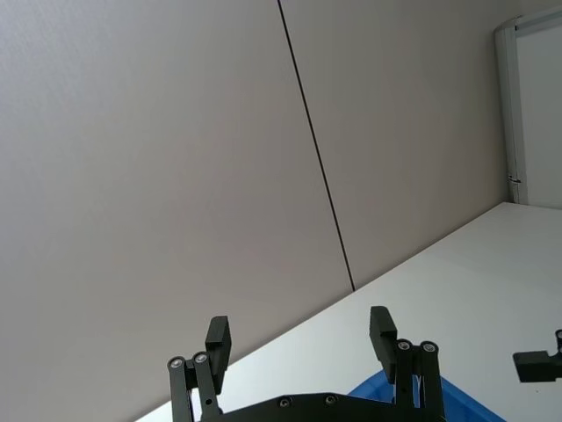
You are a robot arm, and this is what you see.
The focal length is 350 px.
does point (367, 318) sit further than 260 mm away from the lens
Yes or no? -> yes
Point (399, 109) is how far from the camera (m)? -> 0.587 m
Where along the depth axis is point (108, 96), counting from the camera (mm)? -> 400 mm
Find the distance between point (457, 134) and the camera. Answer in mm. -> 657 mm
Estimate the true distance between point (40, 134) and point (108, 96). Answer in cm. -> 8.3 cm
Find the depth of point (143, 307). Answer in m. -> 0.450 m
